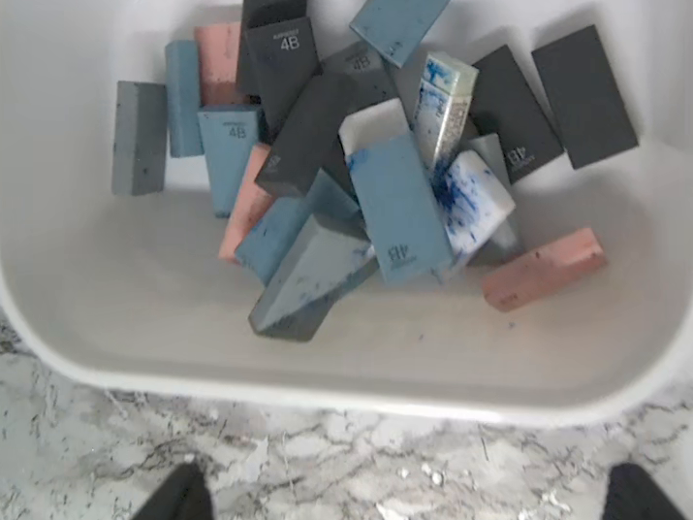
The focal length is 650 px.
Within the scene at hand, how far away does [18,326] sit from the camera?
0.255 metres

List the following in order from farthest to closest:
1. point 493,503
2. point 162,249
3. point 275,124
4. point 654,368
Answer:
point 162,249
point 493,503
point 275,124
point 654,368

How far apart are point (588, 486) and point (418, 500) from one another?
0.070m

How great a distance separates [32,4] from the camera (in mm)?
252

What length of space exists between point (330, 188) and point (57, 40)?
12.7 centimetres

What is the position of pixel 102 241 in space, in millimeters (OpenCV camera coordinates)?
(-102, -10, 290)

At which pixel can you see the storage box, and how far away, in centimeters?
(311, 387), 22.4 centimeters

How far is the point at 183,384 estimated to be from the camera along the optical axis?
0.236 meters

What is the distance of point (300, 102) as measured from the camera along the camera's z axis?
9.94 inches

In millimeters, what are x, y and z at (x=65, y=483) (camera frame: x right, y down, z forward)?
(-131, 95, 349)

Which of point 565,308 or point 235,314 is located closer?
point 565,308

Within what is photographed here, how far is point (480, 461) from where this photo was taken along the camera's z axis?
0.280m

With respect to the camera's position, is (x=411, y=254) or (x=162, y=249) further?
(x=162, y=249)

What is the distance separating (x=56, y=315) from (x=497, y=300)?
0.539ft

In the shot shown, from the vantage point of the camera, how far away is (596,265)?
23.4 cm

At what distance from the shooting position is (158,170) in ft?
0.968

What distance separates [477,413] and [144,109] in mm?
176

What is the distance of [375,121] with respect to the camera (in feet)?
0.780
